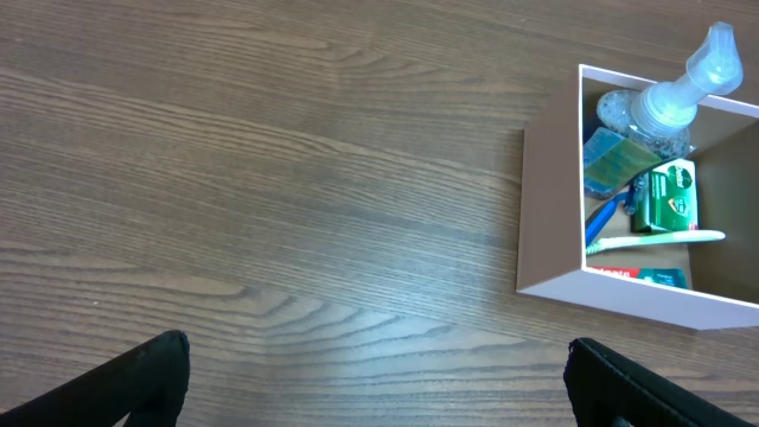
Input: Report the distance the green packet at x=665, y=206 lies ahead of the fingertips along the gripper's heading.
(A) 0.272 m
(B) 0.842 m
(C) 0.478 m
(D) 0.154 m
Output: (A) 0.272 m
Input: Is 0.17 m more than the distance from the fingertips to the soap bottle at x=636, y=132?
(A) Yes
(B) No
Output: (B) No
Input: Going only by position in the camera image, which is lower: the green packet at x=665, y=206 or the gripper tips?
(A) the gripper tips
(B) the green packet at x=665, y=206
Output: (A) the gripper tips
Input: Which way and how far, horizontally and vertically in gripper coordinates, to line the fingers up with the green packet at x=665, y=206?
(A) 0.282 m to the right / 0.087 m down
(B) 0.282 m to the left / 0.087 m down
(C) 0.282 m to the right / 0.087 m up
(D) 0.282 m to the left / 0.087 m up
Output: (A) 0.282 m to the right / 0.087 m down
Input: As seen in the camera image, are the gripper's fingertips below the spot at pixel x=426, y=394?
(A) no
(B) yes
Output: (A) no
